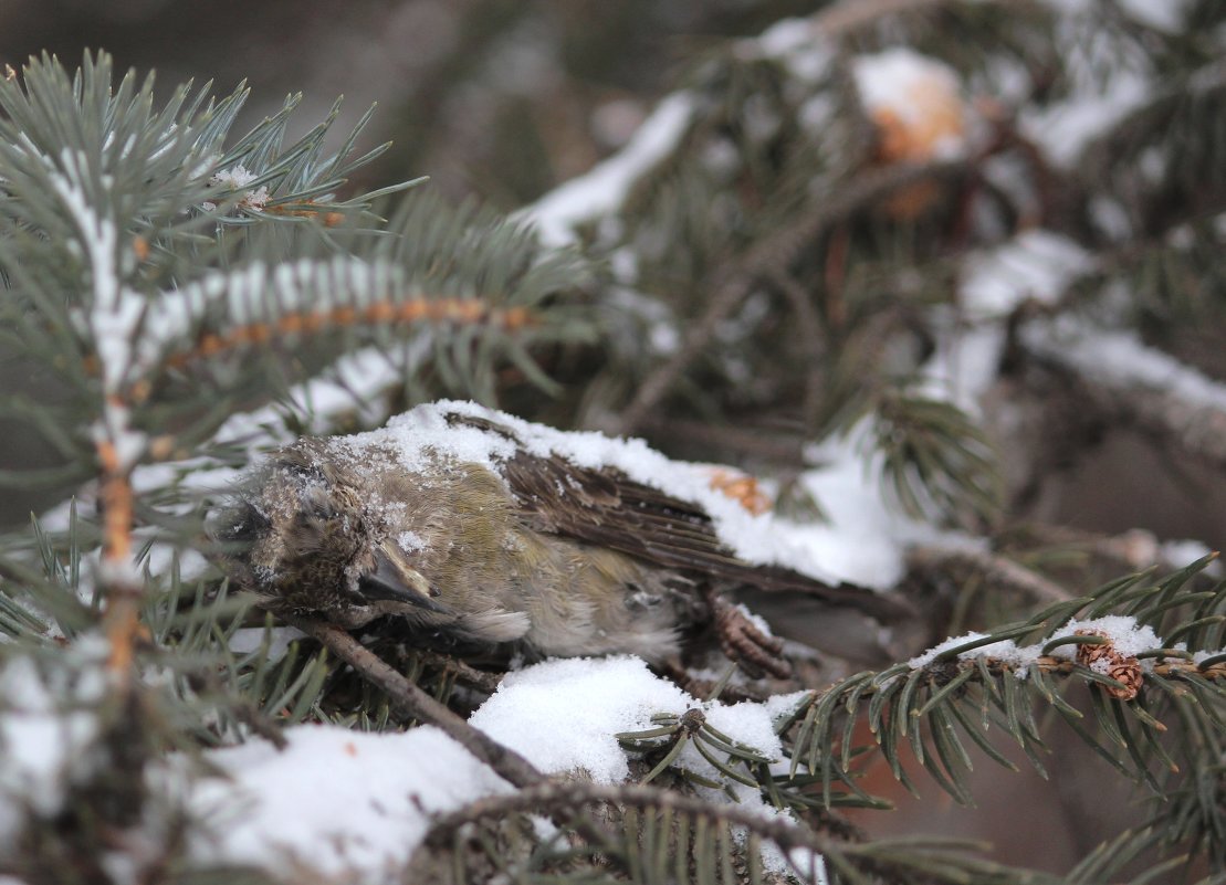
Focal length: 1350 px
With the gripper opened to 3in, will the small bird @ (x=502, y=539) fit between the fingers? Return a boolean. True
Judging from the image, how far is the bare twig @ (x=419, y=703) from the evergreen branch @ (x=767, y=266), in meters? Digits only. 0.179
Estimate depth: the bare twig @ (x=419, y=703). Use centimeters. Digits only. 20.7
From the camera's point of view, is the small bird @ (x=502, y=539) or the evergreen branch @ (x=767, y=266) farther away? evergreen branch
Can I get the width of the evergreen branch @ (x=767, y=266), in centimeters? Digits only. 0.9
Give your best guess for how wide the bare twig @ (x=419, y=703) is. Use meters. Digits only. 0.004
